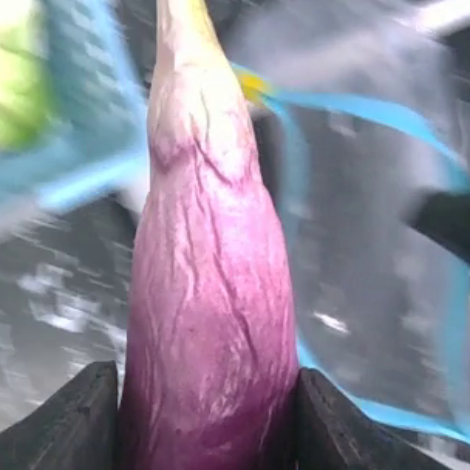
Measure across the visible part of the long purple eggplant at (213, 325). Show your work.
Physical size ≈ 3.2 cm
Edge pixels: (130, 317), (294, 334)
Apparent size = √((294 - 130)² + (334 - 317)²) = 165 px
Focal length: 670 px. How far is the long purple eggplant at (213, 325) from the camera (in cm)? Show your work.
Depth = focal length × physical size / apparent size = 670 × 3.2 / 165 = 13.0 cm
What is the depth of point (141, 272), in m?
0.134
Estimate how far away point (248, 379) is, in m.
0.126
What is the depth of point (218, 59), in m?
0.136
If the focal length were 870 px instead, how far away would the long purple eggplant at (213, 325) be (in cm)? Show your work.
Depth = focal length × physical size / apparent size = 870 × 3.2 / 165 = 16.9 cm
